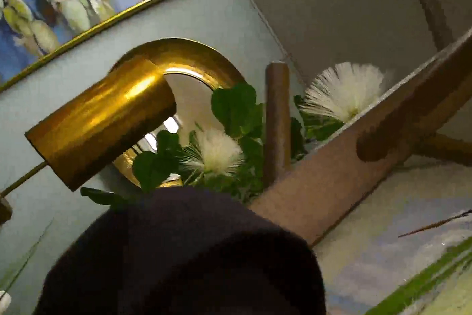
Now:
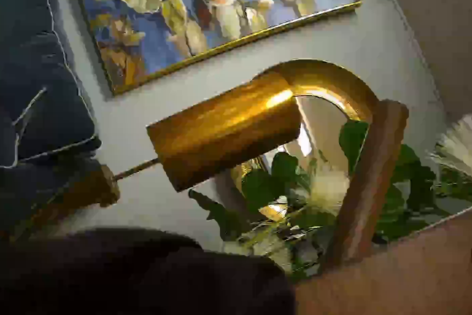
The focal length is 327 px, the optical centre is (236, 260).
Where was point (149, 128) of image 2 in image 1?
[27, 134]
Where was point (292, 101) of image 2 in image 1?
[163, 80]
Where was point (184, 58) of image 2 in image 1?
[37, 58]
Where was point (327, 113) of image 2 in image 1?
[191, 87]
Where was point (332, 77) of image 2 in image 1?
[187, 52]
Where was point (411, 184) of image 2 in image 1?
hidden
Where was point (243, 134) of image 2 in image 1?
[126, 120]
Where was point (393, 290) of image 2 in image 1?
[317, 189]
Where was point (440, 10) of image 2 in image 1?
out of view
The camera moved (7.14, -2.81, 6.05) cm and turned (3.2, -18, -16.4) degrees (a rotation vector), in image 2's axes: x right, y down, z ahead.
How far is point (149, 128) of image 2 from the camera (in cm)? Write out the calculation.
Match in image 1: (27, 134)
Lens distortion: too large to triangulate
Depth ≈ 89.8 cm
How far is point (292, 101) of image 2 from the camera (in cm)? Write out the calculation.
Match in image 1: (163, 80)
Lens distortion: too large to triangulate
Depth ≈ 88.4 cm
